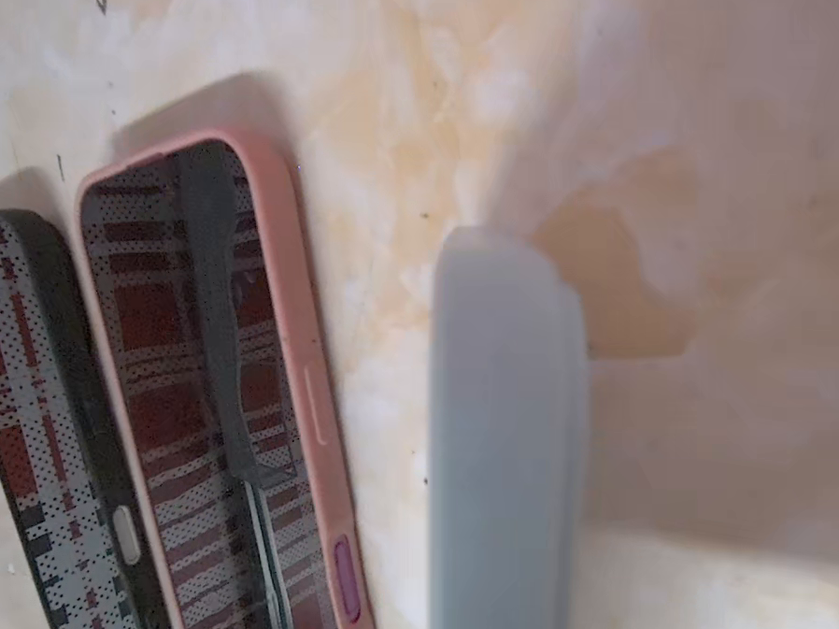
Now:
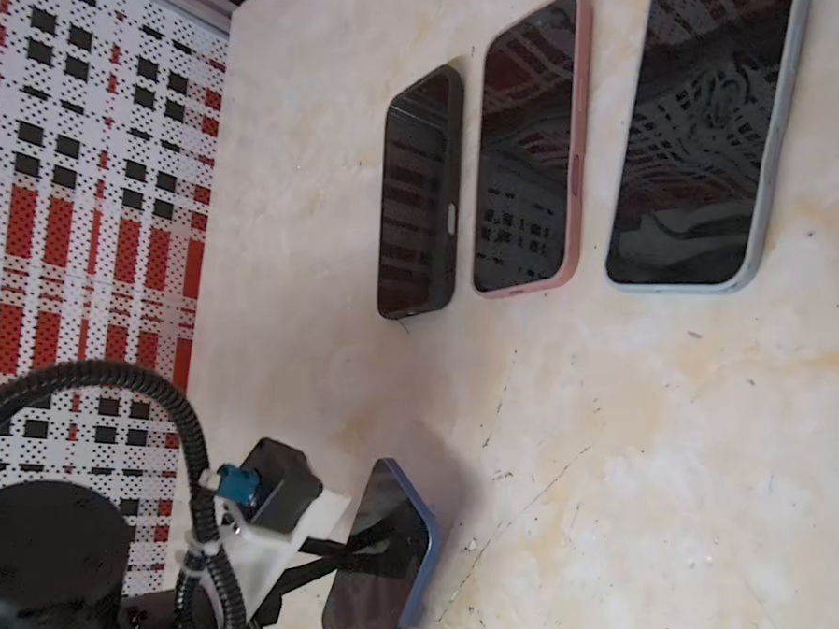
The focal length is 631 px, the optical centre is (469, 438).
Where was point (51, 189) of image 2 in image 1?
out of view
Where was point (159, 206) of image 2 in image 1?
out of view
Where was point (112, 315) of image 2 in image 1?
out of view
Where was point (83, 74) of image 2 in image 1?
out of view
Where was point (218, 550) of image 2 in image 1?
out of view
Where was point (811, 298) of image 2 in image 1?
out of view
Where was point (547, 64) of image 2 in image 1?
[221, 305]
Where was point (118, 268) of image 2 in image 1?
out of view
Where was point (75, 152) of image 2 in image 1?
out of view
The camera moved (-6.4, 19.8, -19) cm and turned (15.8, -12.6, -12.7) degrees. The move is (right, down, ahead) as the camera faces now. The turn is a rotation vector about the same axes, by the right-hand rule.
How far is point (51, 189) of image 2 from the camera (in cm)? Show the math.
Same point in image 1: out of view, so can't triangulate
Depth by eye: about 67.3 cm
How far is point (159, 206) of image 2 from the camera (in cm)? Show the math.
Same point in image 1: out of view, so can't triangulate
Depth by eye: about 74.6 cm
